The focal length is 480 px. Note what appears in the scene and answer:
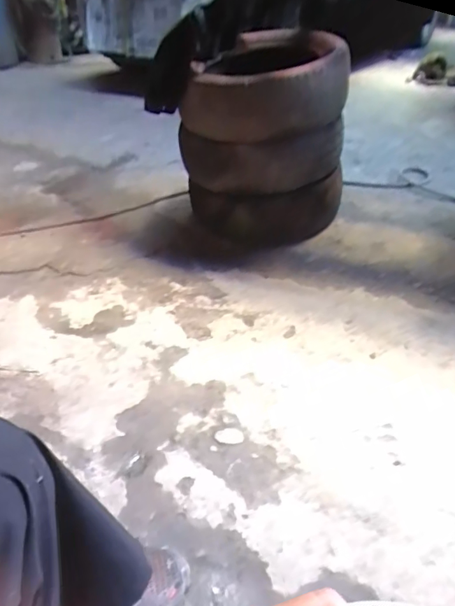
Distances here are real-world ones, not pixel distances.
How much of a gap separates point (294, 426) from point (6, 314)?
879 millimetres

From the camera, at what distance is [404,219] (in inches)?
65.01

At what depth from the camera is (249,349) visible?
3.964 ft

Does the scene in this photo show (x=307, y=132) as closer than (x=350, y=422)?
No

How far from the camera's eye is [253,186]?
1.52 meters

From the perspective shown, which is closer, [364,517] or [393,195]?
[364,517]

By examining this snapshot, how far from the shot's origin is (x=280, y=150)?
139.9 cm

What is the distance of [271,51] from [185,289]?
2.811ft

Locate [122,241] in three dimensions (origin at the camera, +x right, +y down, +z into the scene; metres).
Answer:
(-0.386, -0.225, 1.753)

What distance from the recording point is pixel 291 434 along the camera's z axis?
0.97 m

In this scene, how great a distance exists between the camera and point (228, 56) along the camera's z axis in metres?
1.51

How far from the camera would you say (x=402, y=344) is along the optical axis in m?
1.19

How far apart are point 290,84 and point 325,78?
0.11 meters

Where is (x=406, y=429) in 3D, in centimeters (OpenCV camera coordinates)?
(37.2, 26.2, 99.4)

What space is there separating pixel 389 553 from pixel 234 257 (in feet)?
3.69

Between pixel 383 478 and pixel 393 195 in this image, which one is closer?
pixel 383 478

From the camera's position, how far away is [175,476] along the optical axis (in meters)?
0.90

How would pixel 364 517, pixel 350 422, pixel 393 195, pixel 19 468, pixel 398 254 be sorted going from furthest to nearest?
pixel 393 195 > pixel 398 254 > pixel 350 422 > pixel 364 517 > pixel 19 468

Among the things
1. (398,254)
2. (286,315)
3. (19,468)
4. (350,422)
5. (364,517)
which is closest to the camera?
(19,468)

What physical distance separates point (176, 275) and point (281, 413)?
62.8 centimetres

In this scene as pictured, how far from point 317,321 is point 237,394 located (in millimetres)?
339

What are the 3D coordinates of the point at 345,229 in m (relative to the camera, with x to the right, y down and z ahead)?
(0.397, -0.249, 1.618)

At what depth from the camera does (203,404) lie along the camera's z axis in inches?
41.57
